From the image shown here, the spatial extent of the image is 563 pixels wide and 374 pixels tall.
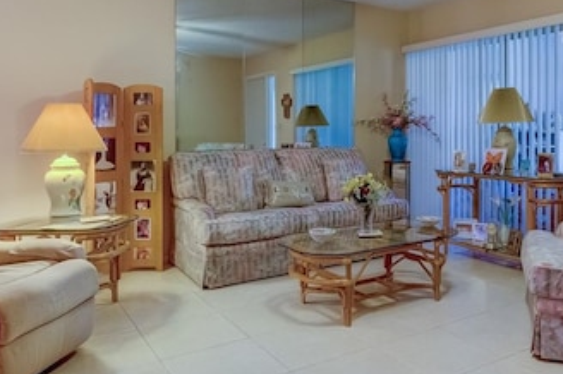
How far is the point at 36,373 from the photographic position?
252 centimetres

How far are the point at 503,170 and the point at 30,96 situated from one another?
3.78 metres

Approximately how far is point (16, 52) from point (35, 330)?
2.36m

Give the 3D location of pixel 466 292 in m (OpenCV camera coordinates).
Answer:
(1.27, 0.71, 3.54)

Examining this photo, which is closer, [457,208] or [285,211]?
[285,211]

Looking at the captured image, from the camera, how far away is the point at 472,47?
187 inches

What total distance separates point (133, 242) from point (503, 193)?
317 cm

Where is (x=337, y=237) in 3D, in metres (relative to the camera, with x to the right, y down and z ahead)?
(0.38, 0.32, 3.45)

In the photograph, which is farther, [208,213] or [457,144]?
[457,144]

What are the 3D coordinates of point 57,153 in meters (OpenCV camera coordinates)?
(-1.70, -0.28, 4.25)

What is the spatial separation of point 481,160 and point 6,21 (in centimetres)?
410

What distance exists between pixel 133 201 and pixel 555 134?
3456 mm

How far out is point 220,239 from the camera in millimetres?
3788

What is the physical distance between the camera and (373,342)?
2810 millimetres

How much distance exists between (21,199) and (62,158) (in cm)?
64

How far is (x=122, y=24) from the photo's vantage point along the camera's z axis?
4300mm

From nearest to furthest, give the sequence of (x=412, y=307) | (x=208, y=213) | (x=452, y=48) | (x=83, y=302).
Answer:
(x=83, y=302) → (x=412, y=307) → (x=208, y=213) → (x=452, y=48)

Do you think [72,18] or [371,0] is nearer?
[72,18]

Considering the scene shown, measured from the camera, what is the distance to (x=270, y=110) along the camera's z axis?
5.03 meters

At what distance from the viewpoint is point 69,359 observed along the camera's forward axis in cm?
281

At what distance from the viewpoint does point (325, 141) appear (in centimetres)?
537

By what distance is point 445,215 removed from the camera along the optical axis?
4.70 meters

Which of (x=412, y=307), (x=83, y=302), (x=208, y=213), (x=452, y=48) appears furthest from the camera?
(x=452, y=48)
